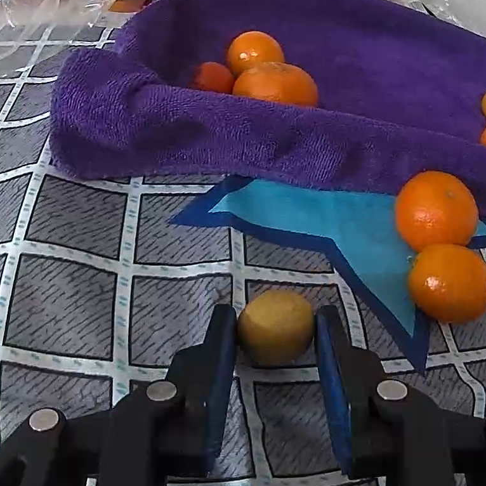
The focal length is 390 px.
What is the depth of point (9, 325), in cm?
10.3
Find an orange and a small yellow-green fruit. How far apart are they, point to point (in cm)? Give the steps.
Orange: pixel (433, 208), depth ≈ 15.5 cm
Small yellow-green fruit: pixel (275, 322), depth ≈ 11.0 cm
Offset across the image ≈ 7.5 cm
Depth offset = 15.5 − 11.0 = 4.5 cm
Straight-line distance = √(offset across the image² + depth offset²) = √(7.5² + 4.5²) = 8.7 cm
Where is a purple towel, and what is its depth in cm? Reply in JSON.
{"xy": [401, 79], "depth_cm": 27.0}
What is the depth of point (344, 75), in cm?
24.9
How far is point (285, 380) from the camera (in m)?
0.118
